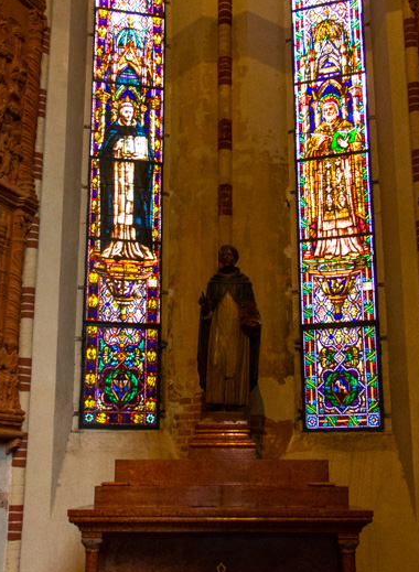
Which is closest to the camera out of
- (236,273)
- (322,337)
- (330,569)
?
(330,569)

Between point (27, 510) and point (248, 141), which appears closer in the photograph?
point (27, 510)

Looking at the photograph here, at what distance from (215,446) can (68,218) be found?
3.61 m

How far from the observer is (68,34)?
33.9 ft

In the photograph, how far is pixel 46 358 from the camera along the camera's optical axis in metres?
9.49

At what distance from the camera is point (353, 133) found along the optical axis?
10.5m

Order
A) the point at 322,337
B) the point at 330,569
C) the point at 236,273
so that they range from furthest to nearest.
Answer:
the point at 322,337 > the point at 236,273 > the point at 330,569

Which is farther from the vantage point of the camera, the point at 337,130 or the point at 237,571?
the point at 337,130

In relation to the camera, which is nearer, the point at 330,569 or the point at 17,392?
the point at 330,569

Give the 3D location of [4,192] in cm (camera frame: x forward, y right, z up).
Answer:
(924, -211, 97)

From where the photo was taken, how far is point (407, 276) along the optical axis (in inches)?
370

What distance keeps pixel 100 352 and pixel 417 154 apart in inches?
162

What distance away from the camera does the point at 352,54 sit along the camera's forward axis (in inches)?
423

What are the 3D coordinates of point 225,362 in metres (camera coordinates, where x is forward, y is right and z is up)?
(8.17, 0.14, -0.68)

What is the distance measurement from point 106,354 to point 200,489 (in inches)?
131

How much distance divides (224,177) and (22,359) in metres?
3.15

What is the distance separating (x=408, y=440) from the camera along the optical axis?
29.9 feet

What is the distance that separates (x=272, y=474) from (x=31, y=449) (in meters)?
2.98

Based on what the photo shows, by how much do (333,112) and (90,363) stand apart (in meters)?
4.11

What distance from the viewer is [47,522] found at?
9.15m

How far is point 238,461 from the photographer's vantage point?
7510mm

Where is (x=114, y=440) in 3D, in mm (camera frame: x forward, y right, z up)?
(9908, -1031, -1659)

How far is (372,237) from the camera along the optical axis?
400 inches
